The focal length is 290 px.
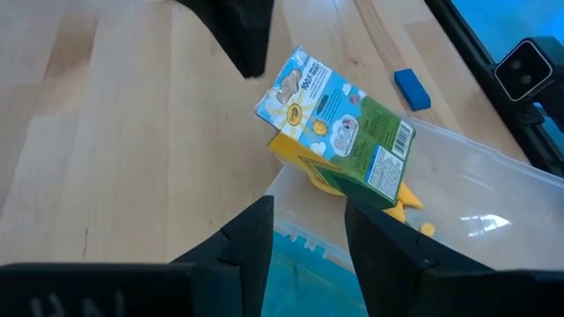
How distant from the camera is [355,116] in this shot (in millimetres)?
210

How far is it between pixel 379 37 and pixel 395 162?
0.200m

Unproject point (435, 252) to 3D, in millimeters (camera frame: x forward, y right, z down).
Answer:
(63, 34, 20)

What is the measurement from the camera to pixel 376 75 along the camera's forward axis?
0.311m

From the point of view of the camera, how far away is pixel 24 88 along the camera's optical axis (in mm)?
309

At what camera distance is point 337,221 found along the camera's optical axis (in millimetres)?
235

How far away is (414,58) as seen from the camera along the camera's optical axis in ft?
1.062

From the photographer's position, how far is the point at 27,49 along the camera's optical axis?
339mm

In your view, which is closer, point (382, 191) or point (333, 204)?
point (382, 191)

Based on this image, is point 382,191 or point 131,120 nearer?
point 382,191

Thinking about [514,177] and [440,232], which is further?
[514,177]

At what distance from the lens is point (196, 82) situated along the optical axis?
1.017ft

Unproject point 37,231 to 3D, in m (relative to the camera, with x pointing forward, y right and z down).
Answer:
(0.235, -0.206, 0.058)

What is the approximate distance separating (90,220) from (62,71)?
19.5 centimetres

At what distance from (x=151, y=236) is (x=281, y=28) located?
0.275m

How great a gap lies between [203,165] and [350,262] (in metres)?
0.152

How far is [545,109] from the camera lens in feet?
0.844
